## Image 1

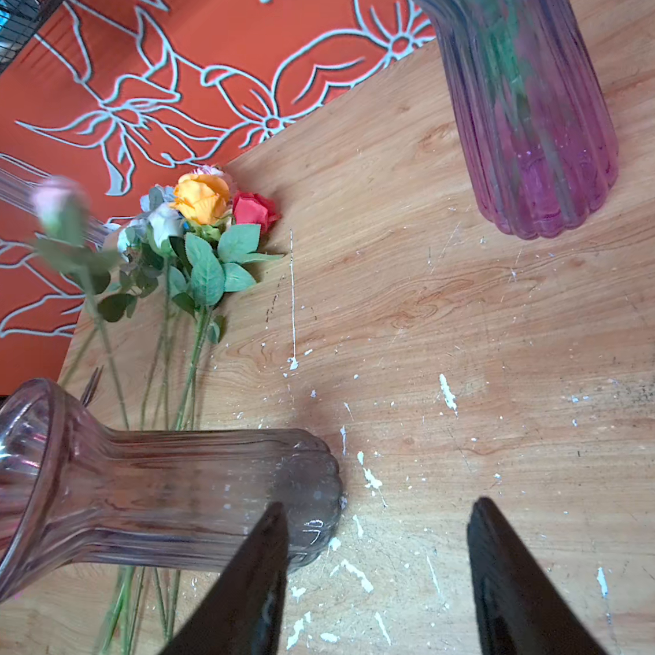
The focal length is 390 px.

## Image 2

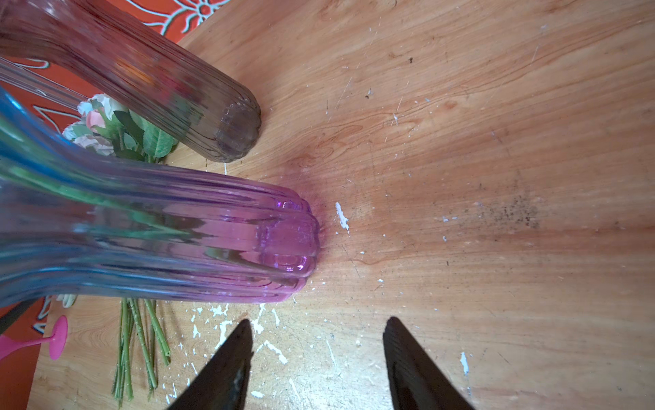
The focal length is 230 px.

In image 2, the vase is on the left.
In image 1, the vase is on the left.
